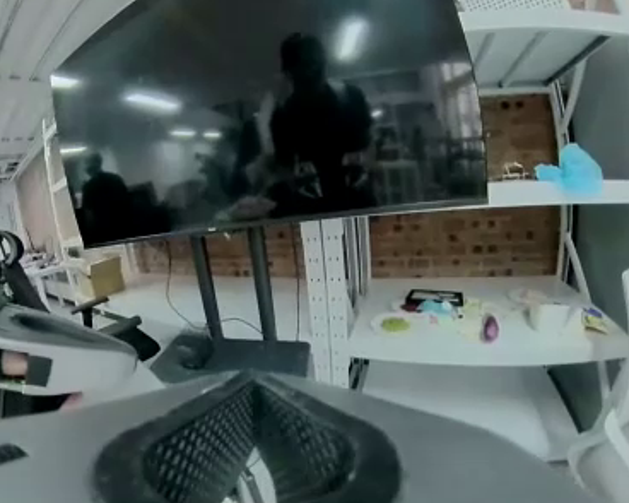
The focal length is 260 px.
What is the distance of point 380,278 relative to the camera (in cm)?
131.4

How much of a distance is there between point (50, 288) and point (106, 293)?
10.927 ft

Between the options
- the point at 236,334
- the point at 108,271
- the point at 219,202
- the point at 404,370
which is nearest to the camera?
the point at 219,202

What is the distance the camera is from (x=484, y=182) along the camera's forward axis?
44.9 cm

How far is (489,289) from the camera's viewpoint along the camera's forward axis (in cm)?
96.0

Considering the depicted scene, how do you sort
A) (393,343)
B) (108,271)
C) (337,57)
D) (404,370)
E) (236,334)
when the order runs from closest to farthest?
(337,57)
(393,343)
(236,334)
(404,370)
(108,271)

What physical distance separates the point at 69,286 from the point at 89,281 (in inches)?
94.71

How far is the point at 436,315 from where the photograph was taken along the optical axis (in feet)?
2.690

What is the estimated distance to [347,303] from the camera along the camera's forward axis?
749 millimetres

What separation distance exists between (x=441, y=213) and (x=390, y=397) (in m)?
0.832

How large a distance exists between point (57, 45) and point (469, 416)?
363.4cm

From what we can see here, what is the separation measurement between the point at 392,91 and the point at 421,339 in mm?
627

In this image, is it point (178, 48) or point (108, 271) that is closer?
point (178, 48)

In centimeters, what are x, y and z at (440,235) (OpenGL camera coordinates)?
(58.7, 7.4, -118.3)

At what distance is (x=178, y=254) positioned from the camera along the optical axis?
173.0cm

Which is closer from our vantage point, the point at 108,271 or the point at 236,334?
the point at 236,334

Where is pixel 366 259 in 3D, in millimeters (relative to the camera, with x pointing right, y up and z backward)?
(237, -35, -1182)

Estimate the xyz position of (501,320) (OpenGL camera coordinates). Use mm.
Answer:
(579, -207, -722)

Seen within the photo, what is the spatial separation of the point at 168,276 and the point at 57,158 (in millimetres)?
1755

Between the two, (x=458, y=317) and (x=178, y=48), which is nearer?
(x=178, y=48)

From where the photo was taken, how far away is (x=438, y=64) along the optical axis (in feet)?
1.310

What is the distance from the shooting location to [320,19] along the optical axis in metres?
0.403

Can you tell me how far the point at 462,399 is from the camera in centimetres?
93.9
